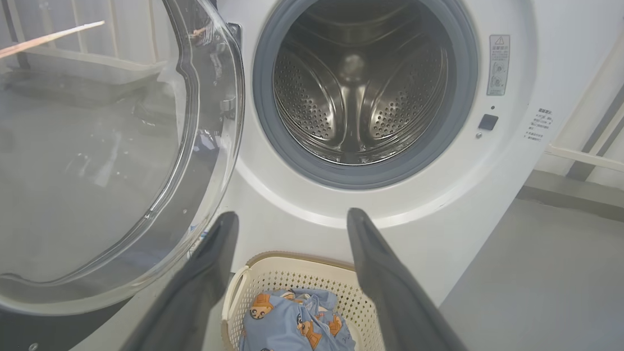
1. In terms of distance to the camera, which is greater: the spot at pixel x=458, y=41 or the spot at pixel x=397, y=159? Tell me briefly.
It would be the spot at pixel x=397, y=159.
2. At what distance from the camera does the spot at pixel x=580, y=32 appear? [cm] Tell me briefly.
It's roughly 32.5 centimeters from the lens.
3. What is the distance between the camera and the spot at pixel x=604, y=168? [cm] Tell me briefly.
About 127.5 centimeters.
